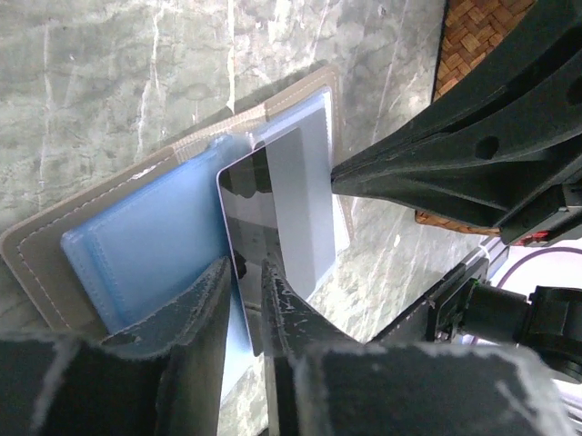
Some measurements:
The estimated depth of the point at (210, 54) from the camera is 139 millimeters.
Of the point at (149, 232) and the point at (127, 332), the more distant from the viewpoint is the point at (149, 232).
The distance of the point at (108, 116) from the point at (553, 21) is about 138 millimeters.
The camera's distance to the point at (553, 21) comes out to 125 millimeters.
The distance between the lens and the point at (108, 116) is 113 millimeters.
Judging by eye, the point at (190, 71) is 133 millimeters from the camera.
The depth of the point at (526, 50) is 134 millimeters.
